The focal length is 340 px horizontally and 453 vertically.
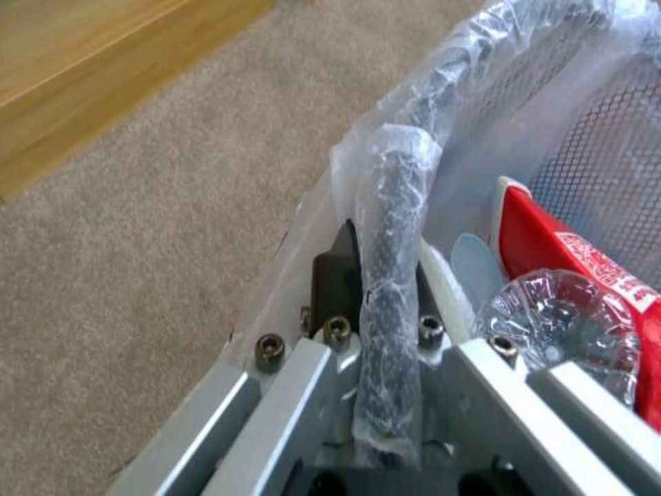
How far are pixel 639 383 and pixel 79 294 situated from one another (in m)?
0.47

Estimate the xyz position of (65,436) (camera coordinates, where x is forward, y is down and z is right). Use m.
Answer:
(0.314, 0.133, -0.250)

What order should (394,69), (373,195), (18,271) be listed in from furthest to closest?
(394,69) > (18,271) > (373,195)

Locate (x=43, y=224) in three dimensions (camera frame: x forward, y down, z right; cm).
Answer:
(39.8, -2.3, -34.4)

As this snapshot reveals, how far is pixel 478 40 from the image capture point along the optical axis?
125 millimetres

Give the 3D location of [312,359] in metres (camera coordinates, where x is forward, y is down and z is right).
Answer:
(0.083, 0.020, -0.004)

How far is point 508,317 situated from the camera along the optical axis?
5.30 inches

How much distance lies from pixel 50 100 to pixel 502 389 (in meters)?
0.52

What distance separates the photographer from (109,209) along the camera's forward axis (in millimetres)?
426

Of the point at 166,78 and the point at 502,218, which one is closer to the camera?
the point at 502,218

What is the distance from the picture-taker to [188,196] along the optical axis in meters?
0.46

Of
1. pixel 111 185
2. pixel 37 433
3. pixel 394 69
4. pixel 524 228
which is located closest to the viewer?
pixel 524 228

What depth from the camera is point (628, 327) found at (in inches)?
4.61

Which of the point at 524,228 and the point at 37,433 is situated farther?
the point at 37,433

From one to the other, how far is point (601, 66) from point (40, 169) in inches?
21.88

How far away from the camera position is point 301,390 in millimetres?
76

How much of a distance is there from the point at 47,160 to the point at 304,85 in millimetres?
393

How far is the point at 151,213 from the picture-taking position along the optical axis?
1.431 feet

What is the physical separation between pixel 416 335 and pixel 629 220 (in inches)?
6.54

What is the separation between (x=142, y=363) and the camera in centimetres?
35.5

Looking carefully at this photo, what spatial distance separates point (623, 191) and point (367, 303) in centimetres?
17.0

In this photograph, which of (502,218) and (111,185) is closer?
(502,218)

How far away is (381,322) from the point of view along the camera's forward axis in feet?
0.30
